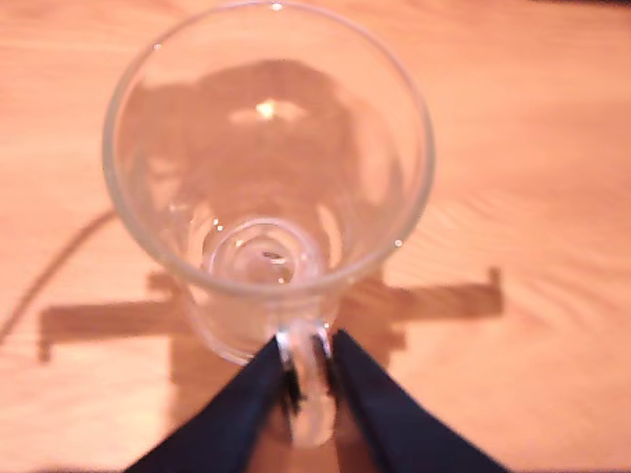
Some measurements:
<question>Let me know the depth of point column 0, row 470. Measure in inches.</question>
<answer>9.6</answer>
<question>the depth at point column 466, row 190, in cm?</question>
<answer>29.2</answer>
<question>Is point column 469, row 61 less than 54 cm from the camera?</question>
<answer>Yes</answer>
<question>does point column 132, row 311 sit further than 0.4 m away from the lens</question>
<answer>No</answer>
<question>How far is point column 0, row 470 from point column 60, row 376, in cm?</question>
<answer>4.0</answer>
